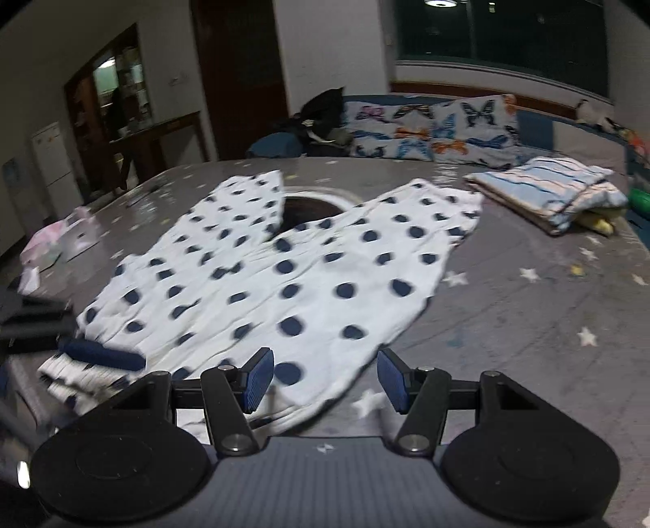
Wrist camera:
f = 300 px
Now determine: the folded striped blanket seen at (557, 191) or the bed seen at (528, 317), which is farther from the camera?
Answer:
folded striped blanket
Which is farther out, the garment seen at (284, 284) or the spot at (197, 103)?
Answer:
spot at (197, 103)
Camera distance of the spot at (124, 273)? Use centimeters. Leave out the unit.
Answer:
31.0
